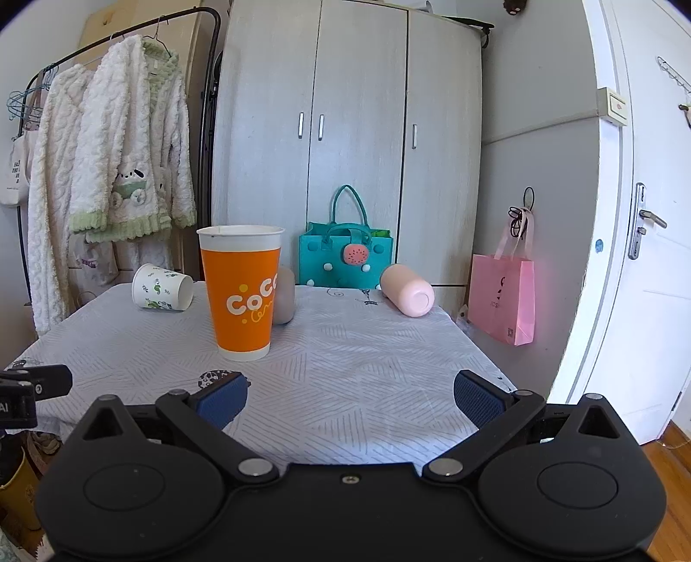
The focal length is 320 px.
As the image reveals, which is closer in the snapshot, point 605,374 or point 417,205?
point 605,374

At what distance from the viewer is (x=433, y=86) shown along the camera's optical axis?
1042mm

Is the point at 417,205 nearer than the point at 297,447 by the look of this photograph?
No

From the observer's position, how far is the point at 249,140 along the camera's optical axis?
1.009m

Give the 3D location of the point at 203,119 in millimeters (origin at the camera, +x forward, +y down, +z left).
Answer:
(1076, -749, 597)

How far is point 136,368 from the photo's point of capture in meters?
0.281

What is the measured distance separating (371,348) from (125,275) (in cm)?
133.3

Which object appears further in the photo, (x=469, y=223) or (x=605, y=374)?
(x=469, y=223)

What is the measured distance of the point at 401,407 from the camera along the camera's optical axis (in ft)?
0.901

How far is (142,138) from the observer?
2.247 ft

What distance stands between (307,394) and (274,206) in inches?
37.56

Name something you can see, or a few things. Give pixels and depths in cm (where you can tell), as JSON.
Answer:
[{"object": "teal bag", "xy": [346, 255], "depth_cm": 98.9}, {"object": "door", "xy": [648, 216]}, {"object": "pink bag", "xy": [503, 298], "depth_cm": 95.6}, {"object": "wardrobe", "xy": [346, 130], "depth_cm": 105.7}]

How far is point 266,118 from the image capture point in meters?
0.992

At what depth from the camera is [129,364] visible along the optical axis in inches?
11.24

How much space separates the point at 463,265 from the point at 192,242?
1.169 metres

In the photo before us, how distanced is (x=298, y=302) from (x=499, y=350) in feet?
2.843

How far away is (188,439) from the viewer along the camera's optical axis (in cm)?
6.4

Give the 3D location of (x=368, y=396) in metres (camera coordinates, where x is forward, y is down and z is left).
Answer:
(0.288, 0.087, -0.019)
